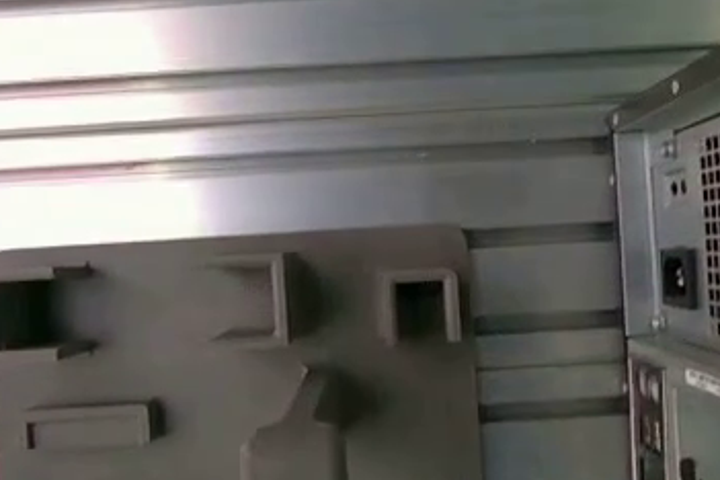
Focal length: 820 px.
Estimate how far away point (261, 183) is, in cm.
36.9
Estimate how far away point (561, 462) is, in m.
0.366
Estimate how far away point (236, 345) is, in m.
0.333
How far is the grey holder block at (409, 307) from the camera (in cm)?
33.0
